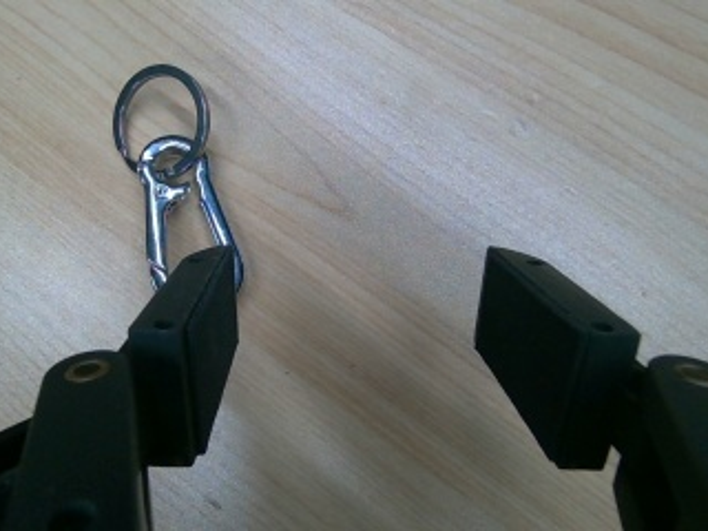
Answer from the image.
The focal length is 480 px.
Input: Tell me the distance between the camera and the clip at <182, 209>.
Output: 12.7 centimeters
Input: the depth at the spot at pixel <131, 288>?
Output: 12.3 centimeters
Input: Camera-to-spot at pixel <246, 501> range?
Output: 11.7 centimeters
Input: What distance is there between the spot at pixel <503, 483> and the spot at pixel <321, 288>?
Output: 6.6 centimeters
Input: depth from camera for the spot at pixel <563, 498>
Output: 12.1 centimeters
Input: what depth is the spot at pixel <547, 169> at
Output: 13.4 centimeters
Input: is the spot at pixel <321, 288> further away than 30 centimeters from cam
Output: nope
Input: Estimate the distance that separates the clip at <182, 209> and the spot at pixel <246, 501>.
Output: 7.7 centimeters
